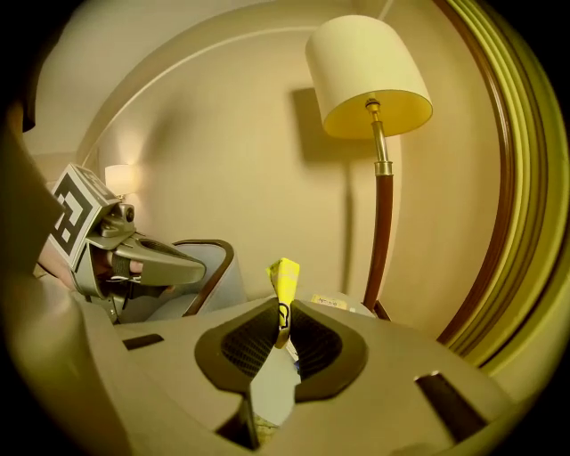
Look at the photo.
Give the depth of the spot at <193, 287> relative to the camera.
Estimated at 32.0 inches.
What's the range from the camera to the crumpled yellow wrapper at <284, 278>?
The camera is 4.4 inches from the crumpled yellow wrapper at <284, 278>.
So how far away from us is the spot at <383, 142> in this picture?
Estimated at 14.5 inches.
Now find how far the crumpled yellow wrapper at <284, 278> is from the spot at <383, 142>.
Looks like 22.4 inches.
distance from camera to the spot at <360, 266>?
I'd estimate 33.0 inches.
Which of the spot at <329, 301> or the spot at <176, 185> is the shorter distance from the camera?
The spot at <329, 301> is closer to the camera.
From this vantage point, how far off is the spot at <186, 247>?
Around 31.0 inches.
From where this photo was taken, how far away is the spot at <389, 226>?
Roughly 17.5 inches from the viewpoint.
